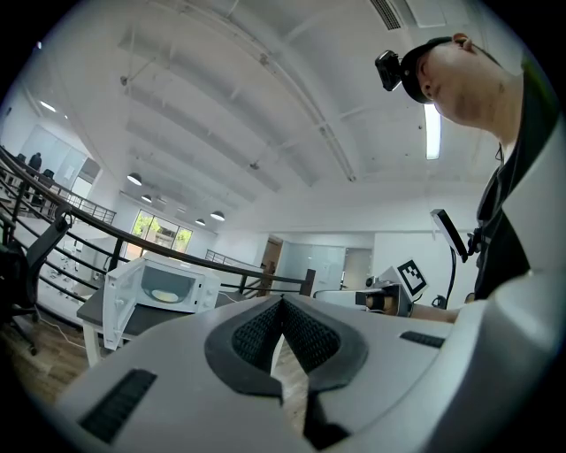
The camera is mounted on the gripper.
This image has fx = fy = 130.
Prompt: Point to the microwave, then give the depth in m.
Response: (168, 287), 0.68 meters

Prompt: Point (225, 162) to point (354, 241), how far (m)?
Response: 5.07 meters

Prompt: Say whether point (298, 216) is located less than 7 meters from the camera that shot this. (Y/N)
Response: Y

